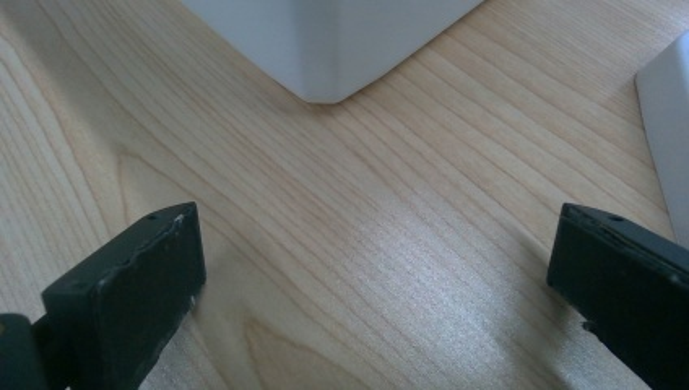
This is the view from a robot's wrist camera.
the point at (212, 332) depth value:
9 centimetres
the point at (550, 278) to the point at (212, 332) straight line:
9 centimetres
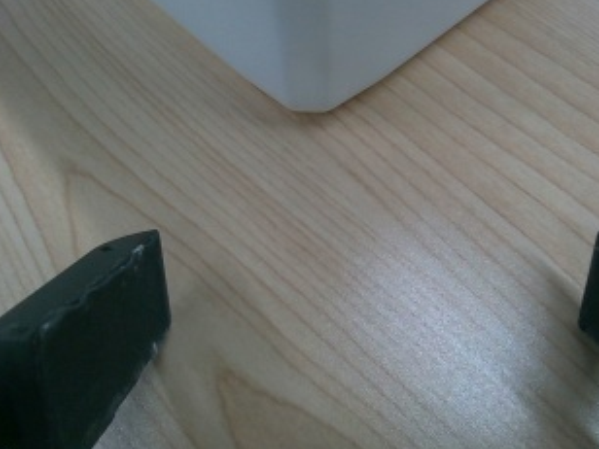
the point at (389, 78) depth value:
13 centimetres
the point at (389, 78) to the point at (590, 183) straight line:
6 centimetres
